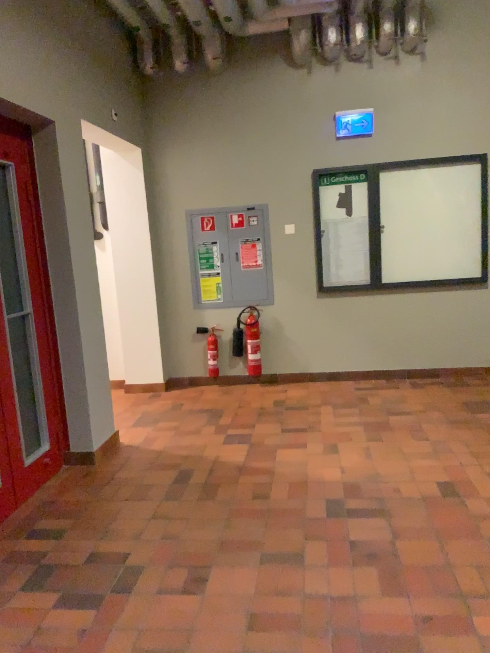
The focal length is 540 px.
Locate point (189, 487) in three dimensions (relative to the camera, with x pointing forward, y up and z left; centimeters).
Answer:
(316, -97, 32)

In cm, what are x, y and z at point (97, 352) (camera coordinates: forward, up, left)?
(379, -23, 102)

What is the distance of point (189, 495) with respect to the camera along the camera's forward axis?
3059mm

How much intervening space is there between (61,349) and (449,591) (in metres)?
2.60

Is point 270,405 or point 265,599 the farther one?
point 270,405

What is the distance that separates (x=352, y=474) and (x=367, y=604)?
3.73 feet

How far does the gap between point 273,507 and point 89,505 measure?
1018mm

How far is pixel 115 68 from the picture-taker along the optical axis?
14.5ft

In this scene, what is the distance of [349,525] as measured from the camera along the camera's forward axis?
2.62 m

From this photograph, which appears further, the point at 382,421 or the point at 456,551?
the point at 382,421

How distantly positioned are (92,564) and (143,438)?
5.15ft

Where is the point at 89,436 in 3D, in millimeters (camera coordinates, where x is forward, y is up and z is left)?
(3713, -798, 1055)

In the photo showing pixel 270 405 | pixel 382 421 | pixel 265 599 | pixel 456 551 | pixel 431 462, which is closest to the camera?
pixel 265 599

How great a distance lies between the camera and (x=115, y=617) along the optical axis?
82.4 inches

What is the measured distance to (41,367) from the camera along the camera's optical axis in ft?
11.4

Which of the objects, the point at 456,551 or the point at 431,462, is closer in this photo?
the point at 456,551

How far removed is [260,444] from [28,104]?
2.54m

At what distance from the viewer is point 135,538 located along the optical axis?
8.66 feet

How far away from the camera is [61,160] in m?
3.36

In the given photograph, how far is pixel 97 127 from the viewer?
4.06 meters

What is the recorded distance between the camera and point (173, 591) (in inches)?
87.4

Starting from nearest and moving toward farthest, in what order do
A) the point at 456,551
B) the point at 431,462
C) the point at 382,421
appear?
1. the point at 456,551
2. the point at 431,462
3. the point at 382,421

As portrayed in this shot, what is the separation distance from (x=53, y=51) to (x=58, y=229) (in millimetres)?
1075
